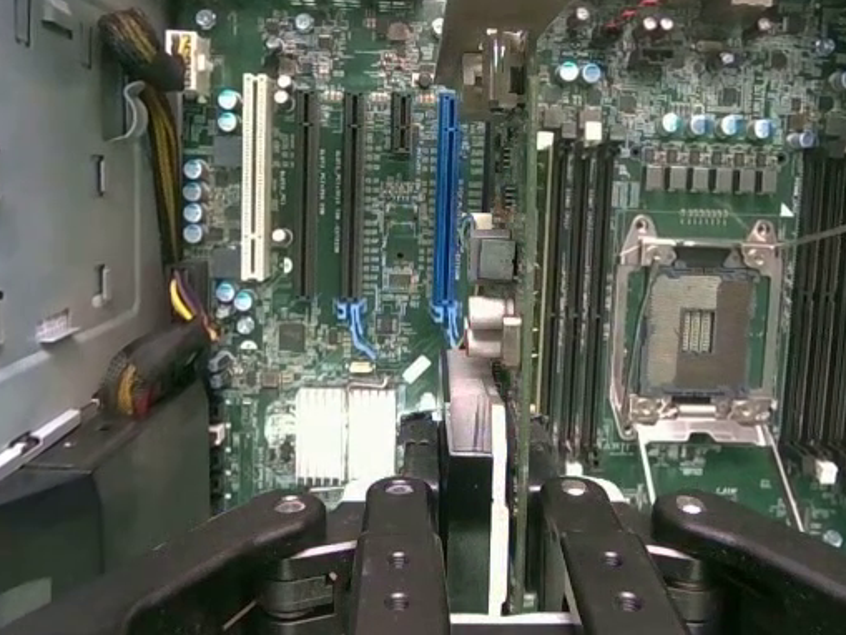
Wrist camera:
Query: Check whether the width of the open CPU socket at (693, 333) is under 5.9 cm.
Result: Nope.
Query: Next: the open CPU socket at (693, 333) or the gpu at (469, 391), which is closer to the camera?
Result: The gpu.
Query: How far are the open CPU socket at (693, 333) and the gpu at (469, 391) from each other?
Result: 19.5 cm.
